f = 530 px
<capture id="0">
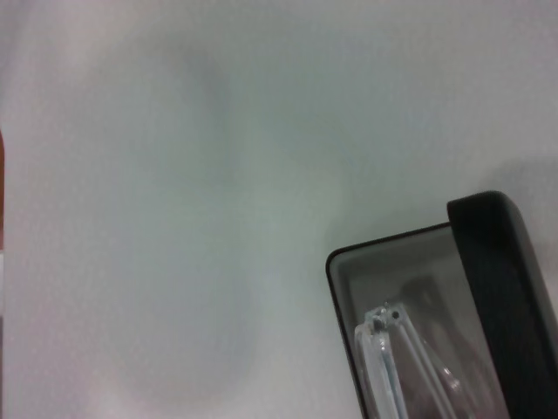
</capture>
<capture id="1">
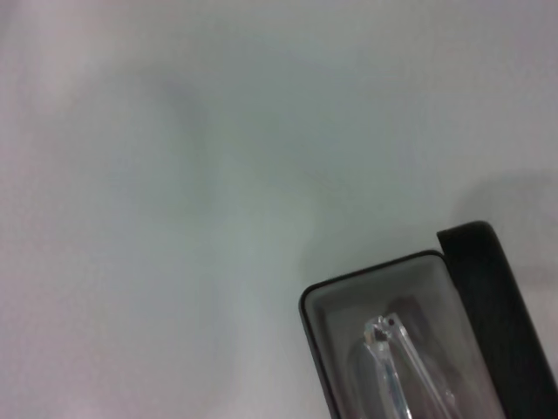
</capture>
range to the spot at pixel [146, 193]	26.0 cm
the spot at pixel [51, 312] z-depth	25.3 cm
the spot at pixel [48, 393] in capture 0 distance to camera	24.5 cm
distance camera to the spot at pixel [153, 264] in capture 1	25.3 cm
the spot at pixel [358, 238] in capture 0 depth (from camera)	23.6 cm
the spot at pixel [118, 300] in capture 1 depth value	25.1 cm
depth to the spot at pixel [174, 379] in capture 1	24.2 cm
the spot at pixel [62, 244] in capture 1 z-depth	25.8 cm
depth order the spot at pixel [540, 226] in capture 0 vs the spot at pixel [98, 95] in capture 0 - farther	The spot at pixel [98, 95] in capture 0
